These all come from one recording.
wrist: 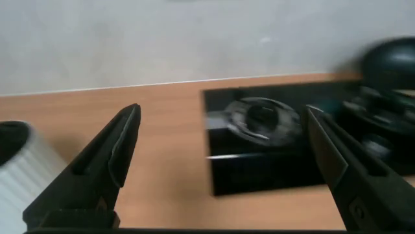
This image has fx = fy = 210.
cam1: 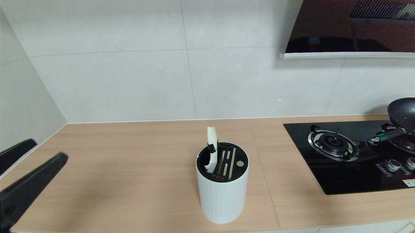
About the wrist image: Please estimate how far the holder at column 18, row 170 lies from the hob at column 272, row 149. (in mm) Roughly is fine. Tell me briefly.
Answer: It comes to 515 millimeters.
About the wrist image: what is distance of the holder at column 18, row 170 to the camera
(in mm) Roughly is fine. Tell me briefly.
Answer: About 341 millimeters.
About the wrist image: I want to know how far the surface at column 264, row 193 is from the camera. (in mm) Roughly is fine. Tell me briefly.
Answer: Depth: 452 millimeters.
